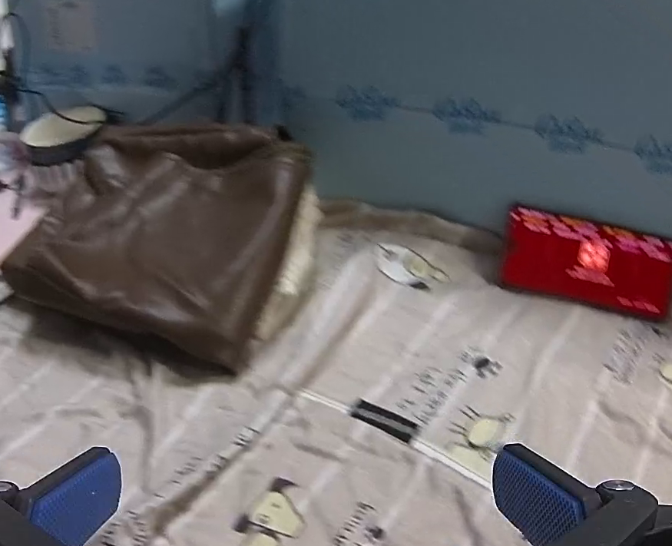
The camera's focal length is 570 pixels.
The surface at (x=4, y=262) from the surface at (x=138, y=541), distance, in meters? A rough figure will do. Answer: That's roughly 0.29 meters.
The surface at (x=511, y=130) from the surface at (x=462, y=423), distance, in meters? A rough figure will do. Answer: That's roughly 0.25 meters.
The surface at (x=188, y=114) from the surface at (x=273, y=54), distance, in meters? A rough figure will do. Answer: That's roughly 0.11 meters.
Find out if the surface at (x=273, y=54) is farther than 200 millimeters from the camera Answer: Yep.
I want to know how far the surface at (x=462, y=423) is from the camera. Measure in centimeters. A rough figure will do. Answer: Roughly 35 centimeters.
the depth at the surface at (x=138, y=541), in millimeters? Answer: 270 millimeters from the camera.
